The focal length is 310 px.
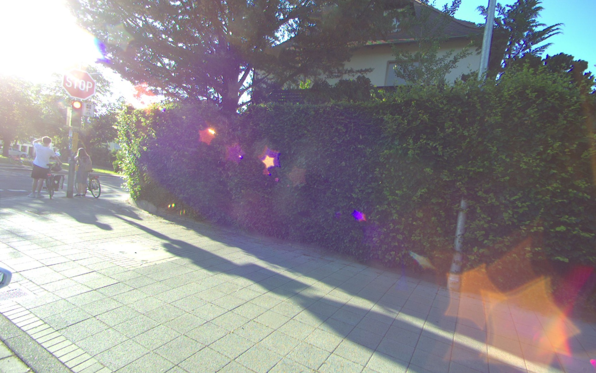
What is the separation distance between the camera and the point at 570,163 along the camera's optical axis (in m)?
4.07

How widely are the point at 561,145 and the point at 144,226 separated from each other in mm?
7681

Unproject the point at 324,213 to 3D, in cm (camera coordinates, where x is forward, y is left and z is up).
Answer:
(591, -49, -34)

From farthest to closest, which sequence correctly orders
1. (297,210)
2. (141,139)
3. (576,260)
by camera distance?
(141,139), (297,210), (576,260)

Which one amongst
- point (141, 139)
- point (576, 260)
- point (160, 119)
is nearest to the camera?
point (576, 260)

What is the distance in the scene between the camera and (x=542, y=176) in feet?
13.8

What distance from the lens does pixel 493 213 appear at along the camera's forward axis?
4534 millimetres

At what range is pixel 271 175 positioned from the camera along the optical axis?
6.35 meters

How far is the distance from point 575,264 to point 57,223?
9.27 m

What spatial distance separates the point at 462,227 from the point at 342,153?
2295 millimetres

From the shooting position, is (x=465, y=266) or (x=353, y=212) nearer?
(x=465, y=266)

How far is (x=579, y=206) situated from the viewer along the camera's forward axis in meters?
4.03

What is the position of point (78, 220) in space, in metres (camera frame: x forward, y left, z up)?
(6.86, 4.95, -0.56)

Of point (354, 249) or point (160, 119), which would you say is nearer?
point (354, 249)

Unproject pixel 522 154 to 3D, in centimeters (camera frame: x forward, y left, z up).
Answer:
(432, -315, 55)

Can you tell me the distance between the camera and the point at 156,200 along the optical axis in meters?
8.63

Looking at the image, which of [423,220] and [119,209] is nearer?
[423,220]

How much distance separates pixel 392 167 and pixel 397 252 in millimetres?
1435

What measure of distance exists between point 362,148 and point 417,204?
4.26 ft

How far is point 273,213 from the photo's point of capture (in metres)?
6.45

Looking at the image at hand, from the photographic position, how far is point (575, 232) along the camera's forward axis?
4028 mm

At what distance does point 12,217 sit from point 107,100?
29923 mm

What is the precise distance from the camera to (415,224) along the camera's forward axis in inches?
199
